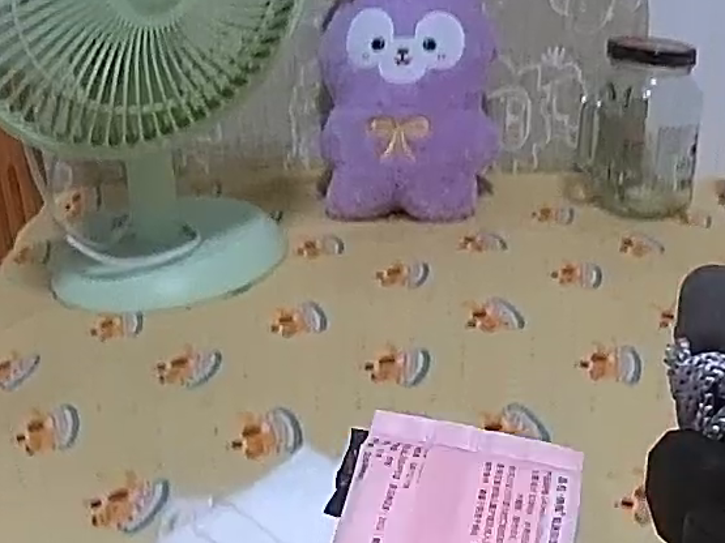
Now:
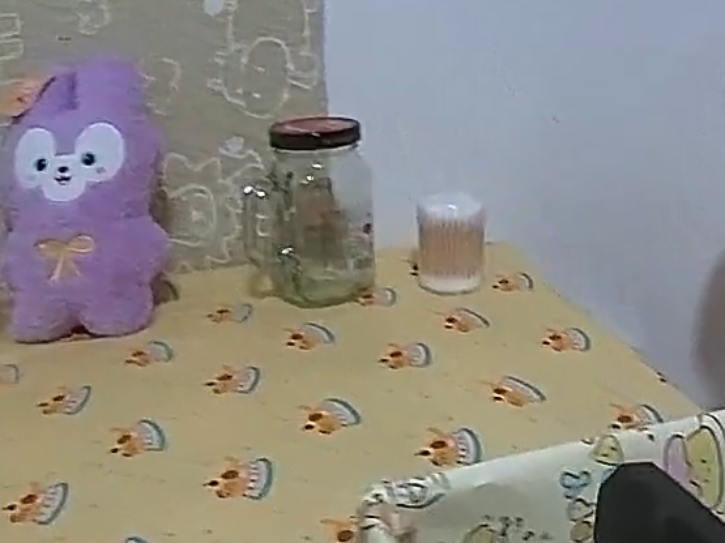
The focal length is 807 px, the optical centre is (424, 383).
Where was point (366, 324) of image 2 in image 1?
[690, 241]
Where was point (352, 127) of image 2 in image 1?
[688, 51]
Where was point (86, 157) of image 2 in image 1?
[427, 42]
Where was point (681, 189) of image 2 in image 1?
out of view
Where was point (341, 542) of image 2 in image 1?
hidden
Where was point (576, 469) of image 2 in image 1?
out of view
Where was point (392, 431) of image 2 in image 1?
out of view
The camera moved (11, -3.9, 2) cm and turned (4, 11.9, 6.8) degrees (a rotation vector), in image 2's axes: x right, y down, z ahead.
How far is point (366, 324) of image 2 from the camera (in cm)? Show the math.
Match in image 1: (690, 241)
Lens distortion: too large to triangulate
Depth by eye: about 59.9 cm
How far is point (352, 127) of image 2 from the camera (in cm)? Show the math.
Match in image 1: (688, 51)
Lens distortion: too large to triangulate
Depth by eye: about 58.4 cm
